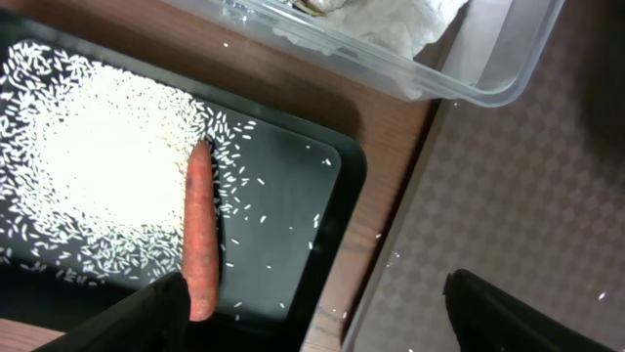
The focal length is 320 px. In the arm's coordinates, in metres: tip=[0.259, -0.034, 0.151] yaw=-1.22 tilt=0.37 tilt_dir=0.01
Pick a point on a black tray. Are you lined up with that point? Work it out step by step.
Black tray: pixel (292, 196)
Spot straight below the gripper: (287, 197)
Offset right in the picture ≈ 0.004 m
Offset up in the picture ≈ 0.001 m
Picture right, in the arm's axes = (cos(yaw), sin(yaw)) = (cos(-1.22), sin(-1.22)) = (0.344, -0.939)
Picture up, in the arm's axes = (-sin(yaw), cos(yaw)) = (0.939, 0.344)
Move = offset right * picture right + offset up * picture up = 0.004 * (0.344, -0.939) + 0.001 * (0.939, 0.344) = (0.002, -0.003) m
Goal = tip + move = (0.259, -0.034) + (0.002, -0.003) = (0.261, -0.037) m
Length of the move = sqrt(0.002^2 + (-0.003)^2) = 0.004 m
Lined up (within 0.02 m)? 0.004 < 0.02, so yes
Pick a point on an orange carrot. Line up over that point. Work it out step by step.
Orange carrot: pixel (200, 230)
Spot straight below the gripper: (287, 197)
Offset right in the picture ≈ -0.063 m
Offset up in the picture ≈ -0.021 m
Picture right, in the arm's axes = (cos(yaw), sin(yaw)) = (cos(-1.22), sin(-1.22)) = (0.344, -0.939)
Picture up, in the arm's axes = (-sin(yaw), cos(yaw)) = (0.939, 0.344)
Move = offset right * picture right + offset up * picture up = -0.063 * (0.344, -0.939) + (-0.021) * (0.939, 0.344) = (-0.041, 0.052) m
Goal = tip + move = (0.259, -0.034) + (-0.041, 0.052) = (0.218, 0.018) m
Length of the move = sqrt((-0.041)^2 + 0.052^2) = 0.066 m
Lined up to begin with (within 0.02 m)? 0.066 >= 0.02, so no
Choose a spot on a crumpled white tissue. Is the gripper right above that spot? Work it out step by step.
Crumpled white tissue: pixel (392, 20)
Spot straight below the gripper: (287, 197)
Offset right in the picture ≈ 0.068 m
Offset up in the picture ≈ 0.125 m
Picture right, in the arm's axes = (cos(yaw), sin(yaw)) = (cos(-1.22), sin(-1.22)) = (0.344, -0.939)
Picture up, in the arm's axes = (-sin(yaw), cos(yaw)) = (0.939, 0.344)
Move = offset right * picture right + offset up * picture up = 0.068 * (0.344, -0.939) + 0.125 * (0.939, 0.344) = (0.141, -0.021) m
Goal = tip + move = (0.259, -0.034) + (0.141, -0.021) = (0.400, -0.055) m
Length of the move = sqrt(0.141^2 + (-0.021)^2) = 0.143 m
Lined up (within 0.02 m)? 0.143 >= 0.02, so no
